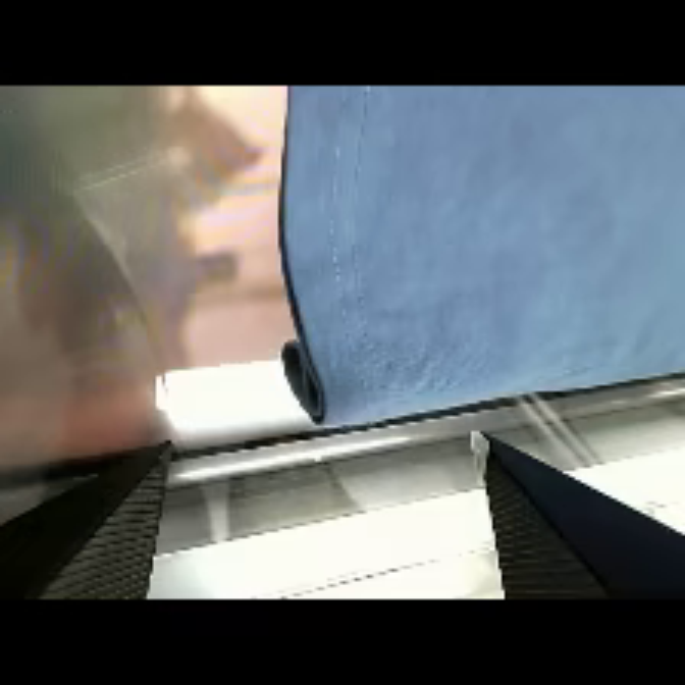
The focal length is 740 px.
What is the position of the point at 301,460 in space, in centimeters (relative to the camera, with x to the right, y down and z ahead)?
(-0.7, 3.8, 26.5)

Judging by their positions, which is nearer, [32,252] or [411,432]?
[32,252]

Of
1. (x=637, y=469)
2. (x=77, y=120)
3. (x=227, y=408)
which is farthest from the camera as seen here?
(x=637, y=469)

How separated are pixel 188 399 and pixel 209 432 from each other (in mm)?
18

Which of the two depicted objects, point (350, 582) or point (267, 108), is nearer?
point (267, 108)

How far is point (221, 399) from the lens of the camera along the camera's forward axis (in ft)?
0.790

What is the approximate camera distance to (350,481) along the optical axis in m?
0.278

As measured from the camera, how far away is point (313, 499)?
0.277 m

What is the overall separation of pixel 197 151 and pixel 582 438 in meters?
0.217

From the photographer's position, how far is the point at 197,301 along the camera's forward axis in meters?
0.210

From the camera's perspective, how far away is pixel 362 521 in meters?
0.291

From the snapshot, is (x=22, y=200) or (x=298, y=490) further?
(x=298, y=490)

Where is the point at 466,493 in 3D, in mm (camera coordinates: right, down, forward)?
(61, 58, 304)

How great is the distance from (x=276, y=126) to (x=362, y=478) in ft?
0.475

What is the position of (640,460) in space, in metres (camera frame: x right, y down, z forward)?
(0.147, 0.049, 0.336)

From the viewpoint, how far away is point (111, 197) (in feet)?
0.590

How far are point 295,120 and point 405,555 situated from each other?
0.666ft

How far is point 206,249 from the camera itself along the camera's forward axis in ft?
0.656

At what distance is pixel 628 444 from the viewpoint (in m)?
0.328

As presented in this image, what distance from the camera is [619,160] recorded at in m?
0.220

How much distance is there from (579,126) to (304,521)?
0.550ft

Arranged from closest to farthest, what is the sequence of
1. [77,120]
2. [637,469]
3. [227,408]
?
[77,120] → [227,408] → [637,469]

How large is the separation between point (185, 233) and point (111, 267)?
0.069ft
